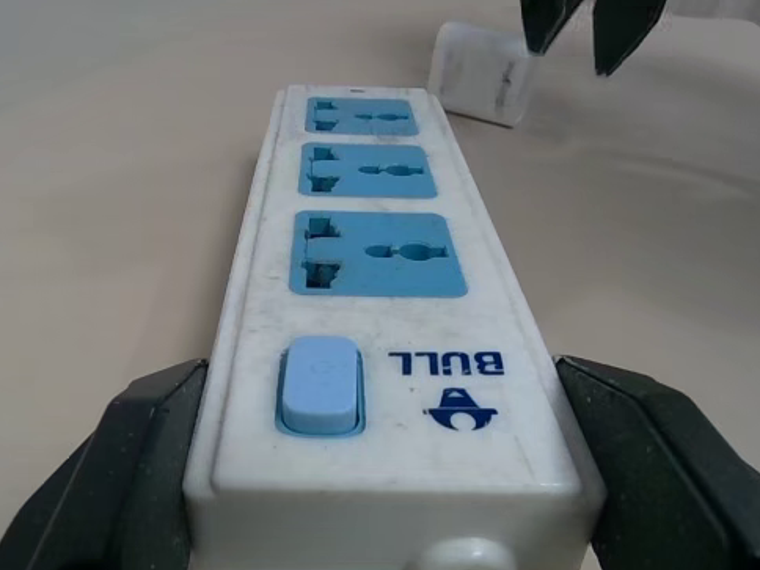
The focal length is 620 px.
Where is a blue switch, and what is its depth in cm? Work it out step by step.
Position in the image: (322, 372)
Edges: (280, 386), (360, 386)
Size in the image = 360 - 280 = 80 px
Real size ~ 1.1 cm
Distance from the camera = focal length * real size / size in the image = 620 * 1.1 / 80 = 8.5 cm
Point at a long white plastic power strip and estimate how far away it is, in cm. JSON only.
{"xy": [388, 446], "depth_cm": 8.4}
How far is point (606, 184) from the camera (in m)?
0.240
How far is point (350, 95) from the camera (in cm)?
20.5
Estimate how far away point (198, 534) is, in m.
0.085
